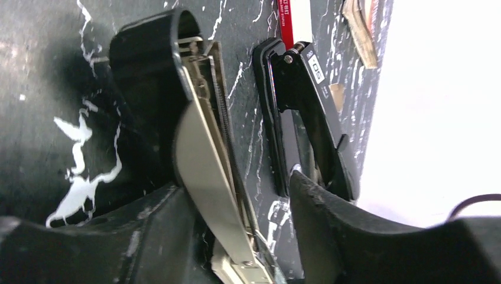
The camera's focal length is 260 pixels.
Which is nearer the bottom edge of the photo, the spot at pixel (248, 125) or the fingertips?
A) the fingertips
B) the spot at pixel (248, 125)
A) the fingertips
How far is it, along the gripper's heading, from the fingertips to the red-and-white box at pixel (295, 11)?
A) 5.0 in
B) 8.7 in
A) 5.0 in
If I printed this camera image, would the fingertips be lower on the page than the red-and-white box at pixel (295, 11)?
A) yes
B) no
A) yes
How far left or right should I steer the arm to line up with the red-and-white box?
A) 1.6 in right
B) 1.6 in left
A) 1.6 in right
